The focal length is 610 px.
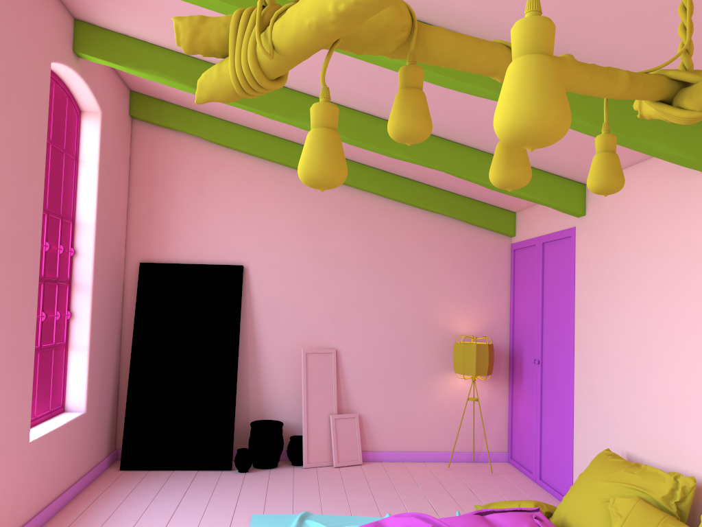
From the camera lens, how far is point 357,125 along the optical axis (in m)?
5.29

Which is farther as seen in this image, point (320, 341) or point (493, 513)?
point (320, 341)

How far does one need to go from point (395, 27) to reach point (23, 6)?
3896 mm

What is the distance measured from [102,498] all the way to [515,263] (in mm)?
4983

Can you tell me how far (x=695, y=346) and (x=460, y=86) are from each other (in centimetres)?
224

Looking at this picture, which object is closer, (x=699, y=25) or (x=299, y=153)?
(x=699, y=25)

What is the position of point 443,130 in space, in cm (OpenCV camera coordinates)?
(78, -119, 515)

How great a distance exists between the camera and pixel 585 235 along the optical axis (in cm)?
543

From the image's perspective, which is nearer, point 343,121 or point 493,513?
point 493,513

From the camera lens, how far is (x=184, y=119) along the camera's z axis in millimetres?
6877

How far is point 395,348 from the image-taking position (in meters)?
7.10

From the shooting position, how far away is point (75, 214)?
5.83m

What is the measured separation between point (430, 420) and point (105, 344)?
368cm

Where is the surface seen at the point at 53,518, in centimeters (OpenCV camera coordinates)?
(-240, 200, 491)

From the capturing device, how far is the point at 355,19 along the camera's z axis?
3.63 feet

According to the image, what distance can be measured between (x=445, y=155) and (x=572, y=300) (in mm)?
1794

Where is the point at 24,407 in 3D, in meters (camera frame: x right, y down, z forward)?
(-2.37, 0.99, 4.41)

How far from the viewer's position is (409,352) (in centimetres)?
711

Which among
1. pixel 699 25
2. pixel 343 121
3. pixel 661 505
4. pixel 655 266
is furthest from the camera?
pixel 343 121

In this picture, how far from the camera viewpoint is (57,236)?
5455mm

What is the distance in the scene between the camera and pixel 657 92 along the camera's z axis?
1.75 meters

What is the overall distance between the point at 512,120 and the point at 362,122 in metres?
4.63

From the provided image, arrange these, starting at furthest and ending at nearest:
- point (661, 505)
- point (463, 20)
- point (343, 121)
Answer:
1. point (343, 121)
2. point (661, 505)
3. point (463, 20)
